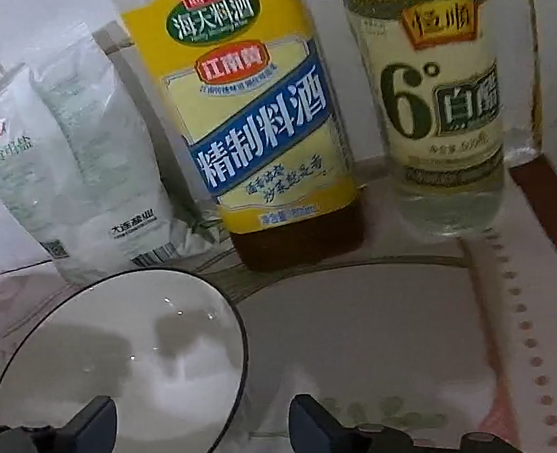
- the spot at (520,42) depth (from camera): 25 cm.
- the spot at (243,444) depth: 21 cm.
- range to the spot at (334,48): 26 cm.
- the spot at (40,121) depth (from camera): 25 cm.
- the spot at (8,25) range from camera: 25 cm.
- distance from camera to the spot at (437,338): 22 cm.
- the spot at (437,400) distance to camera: 20 cm.
